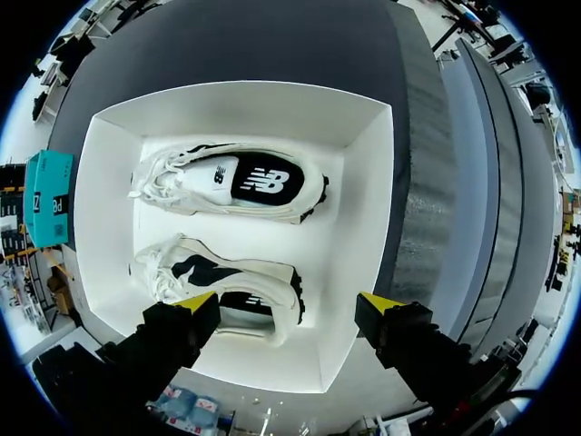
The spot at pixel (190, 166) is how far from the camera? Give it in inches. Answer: Around 7.7 inches.
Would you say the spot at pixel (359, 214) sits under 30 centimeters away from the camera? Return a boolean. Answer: true
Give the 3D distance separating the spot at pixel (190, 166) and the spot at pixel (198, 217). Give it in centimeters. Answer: That's roughly 10.4 centimeters.
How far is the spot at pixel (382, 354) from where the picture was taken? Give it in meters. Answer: The camera is 0.064 meters from the spot at pixel (382, 354).
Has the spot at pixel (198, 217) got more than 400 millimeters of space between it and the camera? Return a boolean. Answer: false
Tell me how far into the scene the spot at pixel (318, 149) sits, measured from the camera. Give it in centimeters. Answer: Somewhere near 26.6 centimeters.
